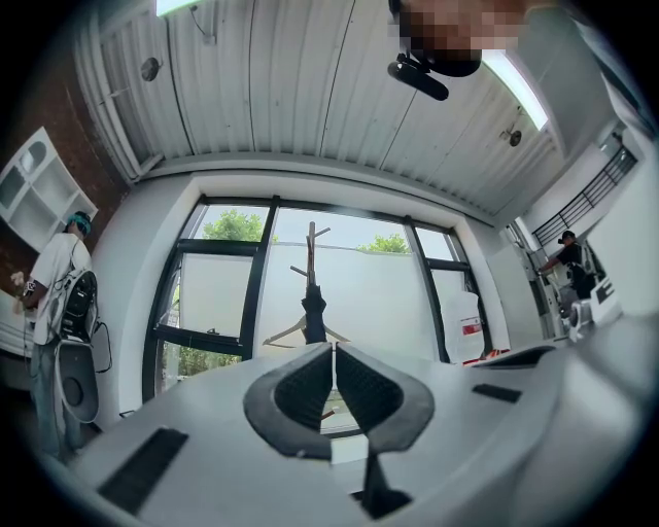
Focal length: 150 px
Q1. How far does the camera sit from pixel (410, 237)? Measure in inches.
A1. About 67.0in.

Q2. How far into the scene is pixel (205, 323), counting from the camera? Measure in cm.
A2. About 103.9cm.

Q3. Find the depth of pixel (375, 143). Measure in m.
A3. About 1.293m.

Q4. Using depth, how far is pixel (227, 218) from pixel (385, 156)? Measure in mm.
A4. About 1813mm.

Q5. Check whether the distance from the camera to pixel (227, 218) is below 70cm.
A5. No.

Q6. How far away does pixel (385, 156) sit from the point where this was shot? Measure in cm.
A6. About 140.8cm.

